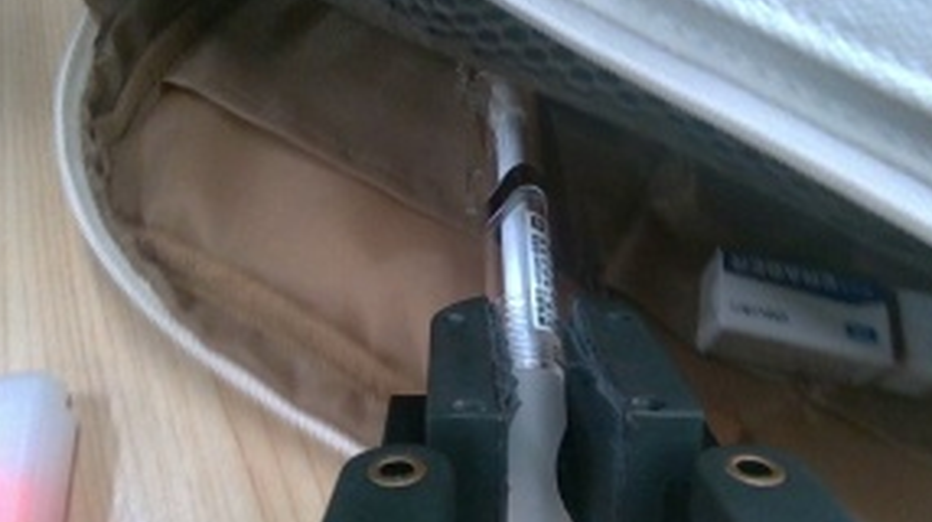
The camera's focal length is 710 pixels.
[request] What does the white eraser at (796, 321) measure lengthwise, in centimetres? Reply in plain English.
[reply] Approximately 3.3 cm.
[request] Teleop here, how wide is the white eraser at (796, 321) so I can set the jaws, in centimetres? Reply in plain English.
[reply] Close to 2.0 cm.
